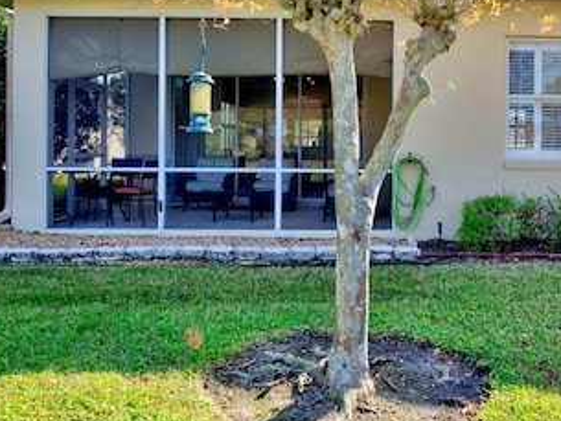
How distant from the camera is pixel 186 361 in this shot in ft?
14.2

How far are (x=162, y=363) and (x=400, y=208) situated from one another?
15.4 ft

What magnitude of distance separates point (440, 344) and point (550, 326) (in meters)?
1.03

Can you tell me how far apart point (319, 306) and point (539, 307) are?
1.96 m

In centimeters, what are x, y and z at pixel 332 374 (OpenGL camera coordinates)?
(33, -96, -371)

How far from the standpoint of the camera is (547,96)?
25.8 feet

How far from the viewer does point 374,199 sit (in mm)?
3788

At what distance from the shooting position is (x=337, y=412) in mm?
3497

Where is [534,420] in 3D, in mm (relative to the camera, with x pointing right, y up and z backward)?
(1373, -1131, -3193)

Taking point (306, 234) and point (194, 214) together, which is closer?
point (306, 234)

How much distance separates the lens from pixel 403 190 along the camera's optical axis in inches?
324

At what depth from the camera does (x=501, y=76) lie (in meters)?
7.78

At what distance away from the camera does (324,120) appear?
1319 cm

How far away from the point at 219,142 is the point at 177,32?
5.07 meters

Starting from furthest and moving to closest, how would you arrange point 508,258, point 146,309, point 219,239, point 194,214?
point 194,214
point 219,239
point 508,258
point 146,309

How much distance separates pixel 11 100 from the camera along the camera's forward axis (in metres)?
8.76

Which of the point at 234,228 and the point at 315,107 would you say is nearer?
the point at 234,228

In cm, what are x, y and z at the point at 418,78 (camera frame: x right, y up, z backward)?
(87, 83, -364)

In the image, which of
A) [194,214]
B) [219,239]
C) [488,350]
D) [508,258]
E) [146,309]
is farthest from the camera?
[194,214]

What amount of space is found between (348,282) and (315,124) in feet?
32.4

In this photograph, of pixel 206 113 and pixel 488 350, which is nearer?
pixel 488 350

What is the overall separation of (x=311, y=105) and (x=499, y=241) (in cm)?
660

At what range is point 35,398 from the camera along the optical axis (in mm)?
3830
